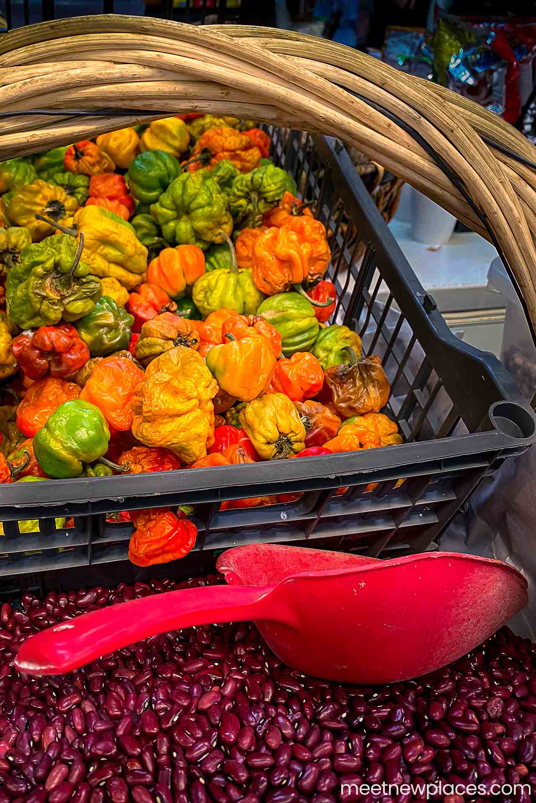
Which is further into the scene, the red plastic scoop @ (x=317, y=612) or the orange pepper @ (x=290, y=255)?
The orange pepper.

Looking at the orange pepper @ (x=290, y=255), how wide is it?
4.8 cm.

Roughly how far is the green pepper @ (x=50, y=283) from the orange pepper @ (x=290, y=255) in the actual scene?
16.6 cm.

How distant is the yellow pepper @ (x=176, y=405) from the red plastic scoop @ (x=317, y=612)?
13.9 cm.

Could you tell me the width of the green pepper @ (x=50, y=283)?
5.4 cm.

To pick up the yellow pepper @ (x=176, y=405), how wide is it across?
4.7 cm.

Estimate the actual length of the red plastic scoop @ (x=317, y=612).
26.8 cm.

